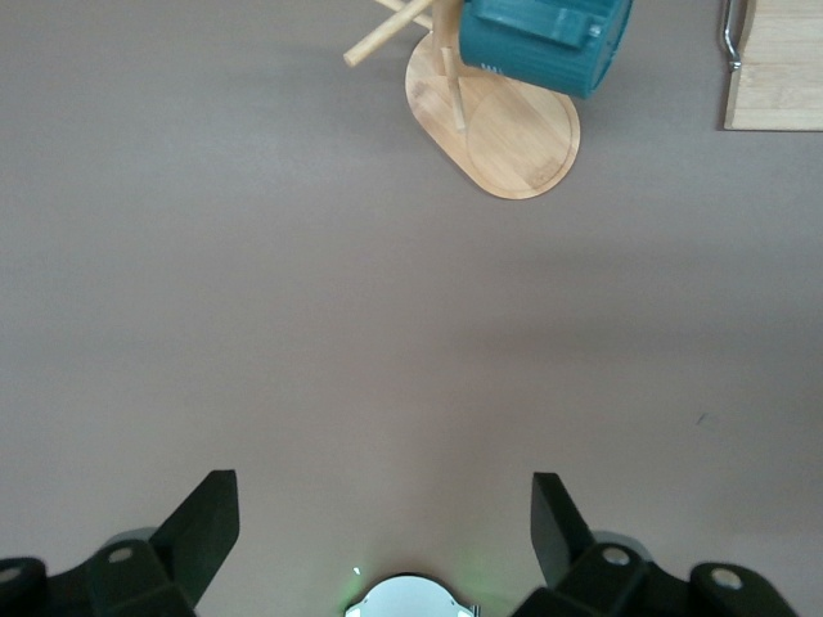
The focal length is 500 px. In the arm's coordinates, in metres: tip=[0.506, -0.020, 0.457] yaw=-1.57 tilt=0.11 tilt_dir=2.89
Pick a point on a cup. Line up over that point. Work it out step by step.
Cup: pixel (545, 40)
Going straight down, the gripper lands at: (418, 290)
Error right in the image: about 0.091 m
Error up in the image: about 0.199 m
Image right, in the arm's axes = (cos(yaw), sin(yaw)) = (cos(-1.57), sin(-1.57)) = (0.001, -1.000)
Image up, in the arm's axes = (-sin(yaw), cos(yaw)) = (1.000, 0.001)
Move = error right * image right + error up * image up = 0.091 * (0.001, -1.000) + 0.199 * (1.000, 0.001) = (0.199, -0.091) m
Goal = tip + move = (0.506, -0.020) + (0.199, -0.091) = (0.705, -0.111) m
Length of the move = sqrt(0.199^2 + (-0.091)^2) = 0.219 m
Lined up before moving (within 0.02 m)? 0.219 >= 0.02, so no
